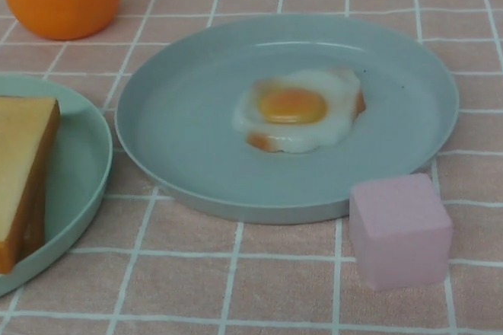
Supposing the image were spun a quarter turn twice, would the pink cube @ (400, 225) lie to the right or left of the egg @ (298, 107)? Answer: Left.
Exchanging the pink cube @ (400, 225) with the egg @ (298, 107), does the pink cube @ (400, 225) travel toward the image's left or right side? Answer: Left.
